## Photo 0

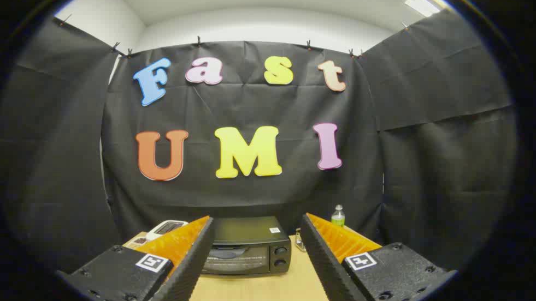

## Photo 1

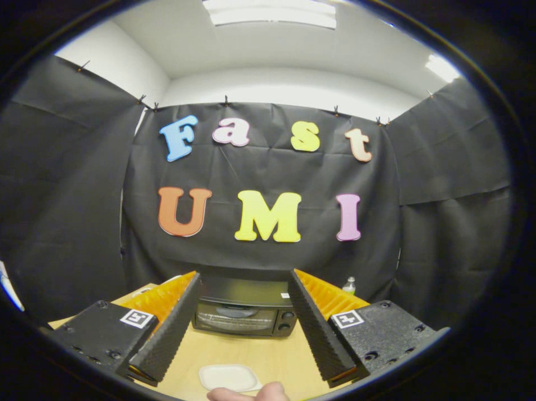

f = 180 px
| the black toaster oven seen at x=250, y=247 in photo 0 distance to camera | 18 in |
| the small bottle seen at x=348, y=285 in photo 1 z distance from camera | 23 in |
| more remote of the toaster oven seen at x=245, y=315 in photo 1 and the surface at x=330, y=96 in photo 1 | The surface at x=330, y=96 in photo 1 |
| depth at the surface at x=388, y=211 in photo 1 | 37 in |
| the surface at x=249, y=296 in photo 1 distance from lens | 19 in |
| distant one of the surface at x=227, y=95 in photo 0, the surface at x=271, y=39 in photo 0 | The surface at x=271, y=39 in photo 0 |
